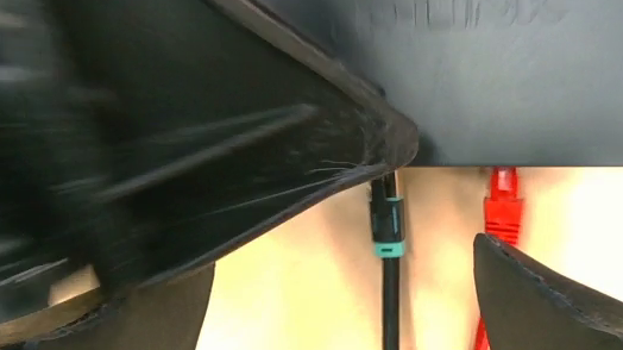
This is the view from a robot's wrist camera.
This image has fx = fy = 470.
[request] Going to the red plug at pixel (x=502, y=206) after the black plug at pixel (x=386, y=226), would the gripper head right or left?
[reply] Right
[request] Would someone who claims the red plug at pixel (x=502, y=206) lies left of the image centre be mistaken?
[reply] Yes
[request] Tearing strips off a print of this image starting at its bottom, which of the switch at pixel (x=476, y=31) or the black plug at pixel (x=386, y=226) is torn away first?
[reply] The black plug
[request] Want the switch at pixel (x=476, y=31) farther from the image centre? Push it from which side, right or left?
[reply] Left
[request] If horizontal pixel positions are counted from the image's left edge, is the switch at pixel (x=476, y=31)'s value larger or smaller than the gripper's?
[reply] Larger
